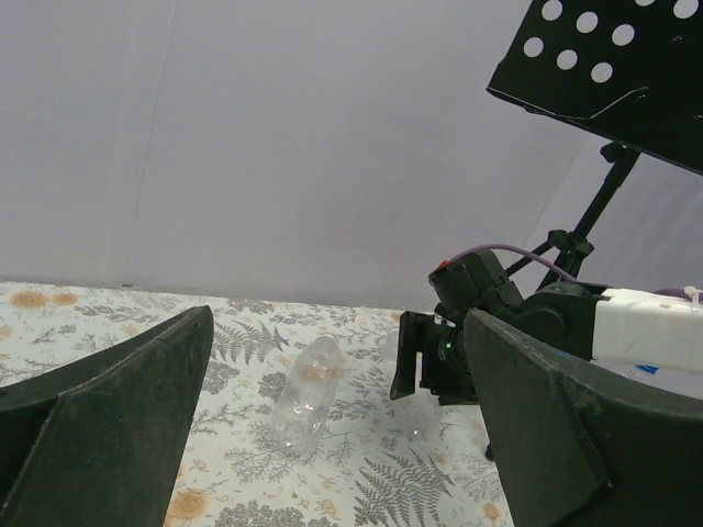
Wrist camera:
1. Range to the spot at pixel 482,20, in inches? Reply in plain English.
The spot at pixel 482,20 appears at a camera distance of 26.2 inches.
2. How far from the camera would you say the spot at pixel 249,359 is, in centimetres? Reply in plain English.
The distance between the lens and the spot at pixel 249,359 is 61.1 centimetres.
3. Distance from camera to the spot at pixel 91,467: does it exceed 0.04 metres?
Yes
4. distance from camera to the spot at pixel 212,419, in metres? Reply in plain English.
The spot at pixel 212,419 has a depth from the camera of 0.500 metres.
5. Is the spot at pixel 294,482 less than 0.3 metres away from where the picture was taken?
No
